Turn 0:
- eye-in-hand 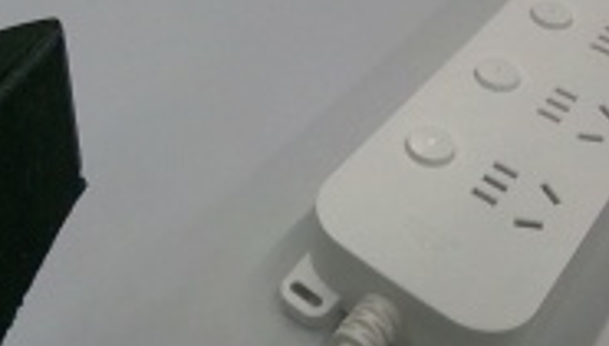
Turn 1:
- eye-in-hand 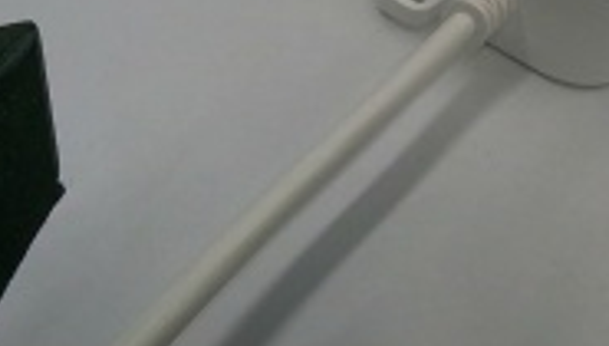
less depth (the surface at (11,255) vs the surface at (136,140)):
surface at (11,255)
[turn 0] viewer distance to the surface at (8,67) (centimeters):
8.4
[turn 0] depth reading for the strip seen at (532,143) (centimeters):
22.1
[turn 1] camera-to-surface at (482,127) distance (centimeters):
17.9
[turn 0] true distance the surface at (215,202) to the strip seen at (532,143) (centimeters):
10.5
